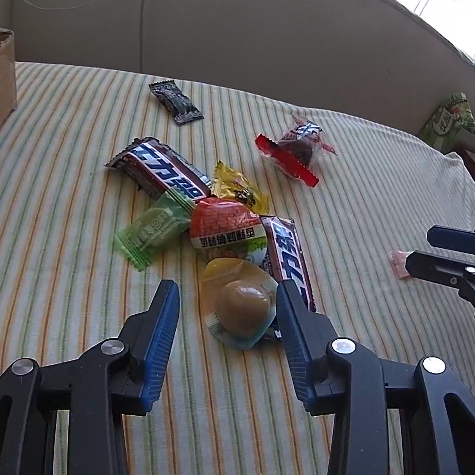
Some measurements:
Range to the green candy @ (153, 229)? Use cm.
16.2 cm
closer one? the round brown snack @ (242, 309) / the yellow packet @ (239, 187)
The round brown snack
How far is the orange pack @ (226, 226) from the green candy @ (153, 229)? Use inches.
1.5 in
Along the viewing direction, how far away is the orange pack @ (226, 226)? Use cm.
16.0 cm
